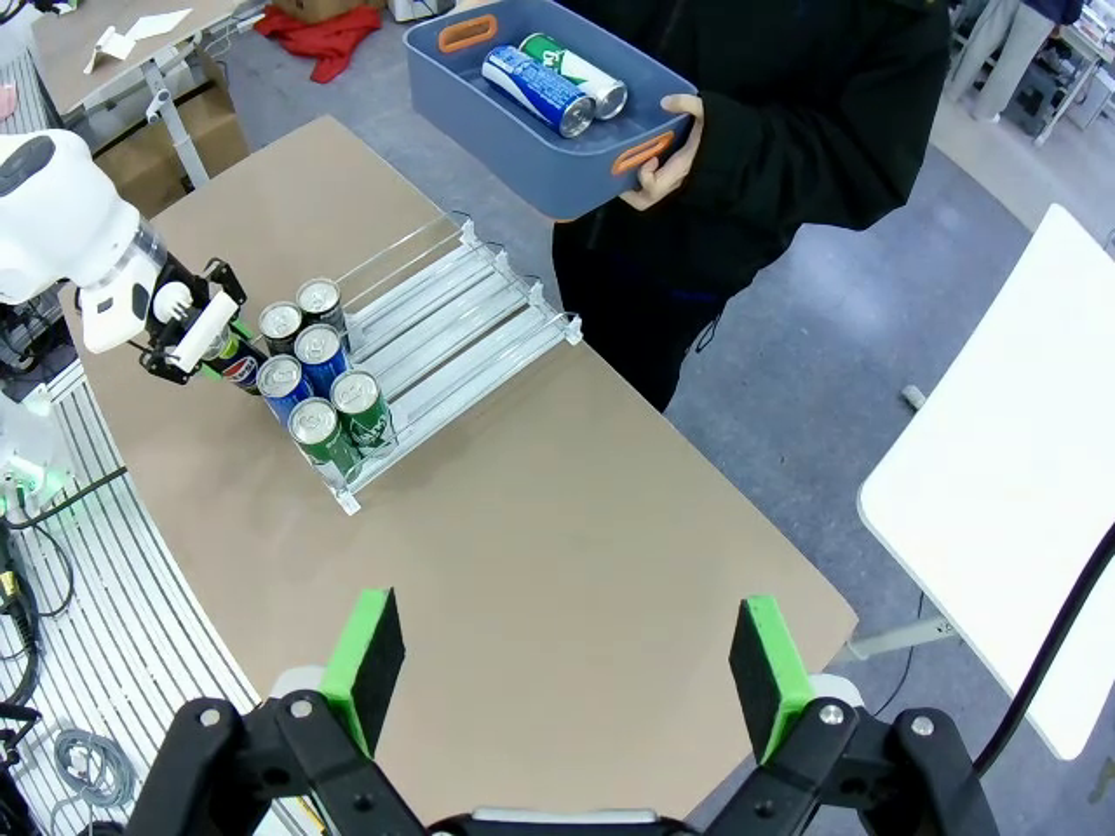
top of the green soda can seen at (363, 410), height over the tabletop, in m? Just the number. 0.141
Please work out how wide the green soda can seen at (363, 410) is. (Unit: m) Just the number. 0.052
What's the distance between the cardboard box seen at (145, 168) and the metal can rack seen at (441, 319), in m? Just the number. 1.607
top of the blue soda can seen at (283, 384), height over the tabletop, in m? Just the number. 0.143
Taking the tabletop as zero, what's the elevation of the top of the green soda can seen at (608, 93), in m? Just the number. 0.331
